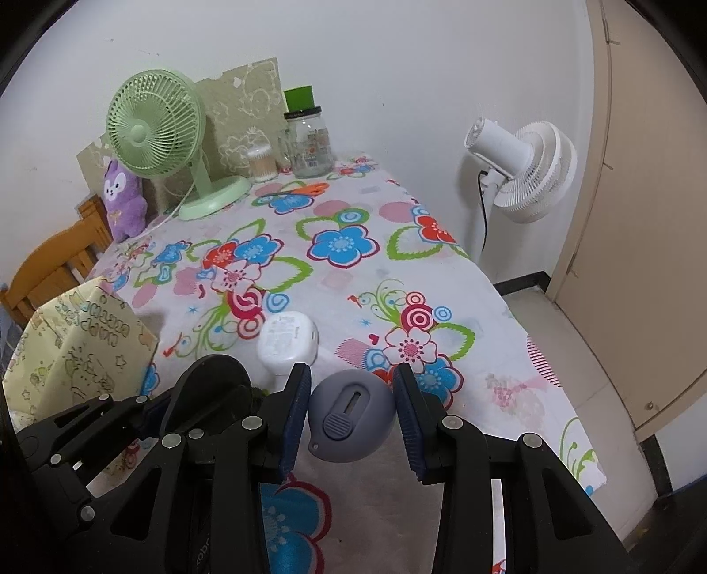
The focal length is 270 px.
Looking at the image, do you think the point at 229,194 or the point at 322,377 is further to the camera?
the point at 229,194

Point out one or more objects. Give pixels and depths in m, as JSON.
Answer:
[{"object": "slider button", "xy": [339, 425], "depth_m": 0.105}]

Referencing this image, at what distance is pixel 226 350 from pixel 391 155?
620 millimetres

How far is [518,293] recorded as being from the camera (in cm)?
114.5

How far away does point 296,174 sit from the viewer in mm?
497

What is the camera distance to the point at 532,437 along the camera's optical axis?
0.064 meters

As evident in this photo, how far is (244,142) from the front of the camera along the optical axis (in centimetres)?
52.3

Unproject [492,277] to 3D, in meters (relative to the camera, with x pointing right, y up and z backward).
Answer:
(0.606, 0.107, -1.054)

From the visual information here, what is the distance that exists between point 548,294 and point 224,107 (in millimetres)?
1468

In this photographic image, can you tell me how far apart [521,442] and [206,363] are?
13.0 centimetres

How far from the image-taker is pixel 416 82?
1.597ft

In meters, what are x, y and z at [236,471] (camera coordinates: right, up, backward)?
(-0.030, -0.044, -0.056)

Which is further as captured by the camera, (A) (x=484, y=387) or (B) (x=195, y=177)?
(B) (x=195, y=177)

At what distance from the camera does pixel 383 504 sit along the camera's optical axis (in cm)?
12.5

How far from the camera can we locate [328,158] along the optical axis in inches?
18.83

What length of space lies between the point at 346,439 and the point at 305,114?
0.500 meters

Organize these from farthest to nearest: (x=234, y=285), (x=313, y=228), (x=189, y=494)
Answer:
1. (x=313, y=228)
2. (x=234, y=285)
3. (x=189, y=494)

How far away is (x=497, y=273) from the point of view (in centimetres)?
104.1
